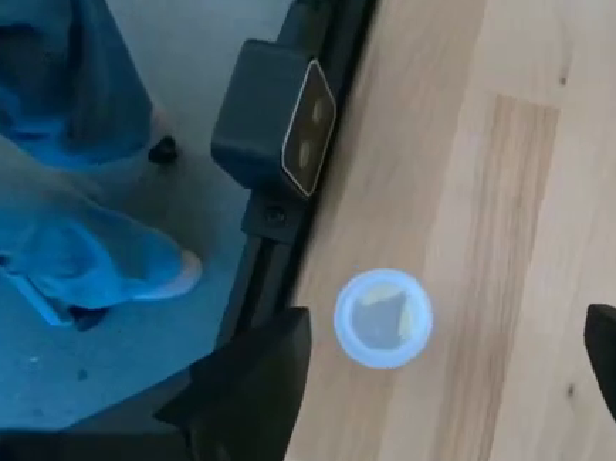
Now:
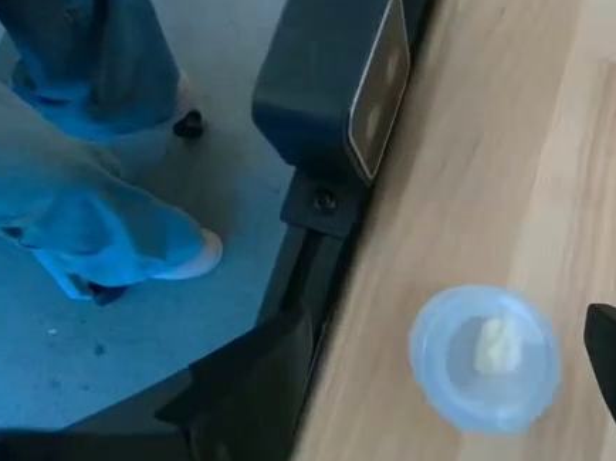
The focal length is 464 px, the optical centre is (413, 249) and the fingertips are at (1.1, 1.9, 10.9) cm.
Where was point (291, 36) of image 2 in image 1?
[238, 91]
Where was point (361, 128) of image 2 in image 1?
[294, 159]
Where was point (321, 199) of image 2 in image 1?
[273, 214]
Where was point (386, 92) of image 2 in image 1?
[315, 129]
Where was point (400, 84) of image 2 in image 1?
[329, 120]
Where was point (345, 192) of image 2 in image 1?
[291, 207]
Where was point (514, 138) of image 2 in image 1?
[425, 157]
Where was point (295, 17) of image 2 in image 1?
[242, 81]
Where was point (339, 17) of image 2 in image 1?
[273, 80]
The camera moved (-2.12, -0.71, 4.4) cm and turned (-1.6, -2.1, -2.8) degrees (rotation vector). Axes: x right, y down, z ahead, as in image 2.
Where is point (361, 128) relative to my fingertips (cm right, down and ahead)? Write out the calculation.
Same point in image 1: (294, 159)
Lens distortion: small
Without the rotation = (294, 159) rotated by (1.6, 2.1, 2.8) degrees = (316, 141)
Parallax in x = 316 - 361 = -45 px
Pixels from centre = 316 - 413 = -97 px
Depth = (focal length × move right - pixels from centre × move ahead) / parallax = (464 × (-2.12) - (-97) × 4.4) / (-45) = (-983.68 - (-426.8)) / (-45) = -556.88 / (-45) = 12.4 cm
Right of the camera = (x - centre x) × depth / focal length = (361 - 413) × 12.4 / 464 = -1.4 cm
Down from the camera = (y - centre y) × depth / focal length = (128 - 249) × 12.4 / 464 = -3.2 cm
Offset = (right, down, depth) - fingertips = (-1.4, -3.2, 12.4) - (1.1, 1.9, 10.9) = (-2.5, -5.1, 1.5) cm
If I closed now, would that point be between the fingertips? no
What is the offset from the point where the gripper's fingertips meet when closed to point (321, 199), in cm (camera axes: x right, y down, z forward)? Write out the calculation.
Same point in image 1: (273, 214)
Lens distortion: small
Without the rotation = (273, 214) rotated by (1.6, 2.1, 2.8) degrees = (293, 195)
Parallax in x = 293 - 321 = -28 px
Pixels from centre = 293 - 413 = -120 px
Depth = (focal length × move right - pixels from centre × move ahead) / parallax = (464 × (-2.12) - (-120) × 4.4) / (-28) = (-983.68 - (-528)) / (-28) = -455.68 / (-28) = 16.3 cm
Right of the camera = (x - centre x) × depth / focal length = (321 - 413) × 16.3 / 464 = -3.2 cm
Down from the camera = (y - centre y) × depth / focal length = (199 - 249) × 16.3 / 464 = -1.8 cm
Offset = (right, down, depth) - fingertips = (-3.2, -1.8, 16.3) - (1.1, 1.9, 10.9) = (-4.3, -3.7, 5.4) cm
If I closed now, would that point be between the fingertips? no
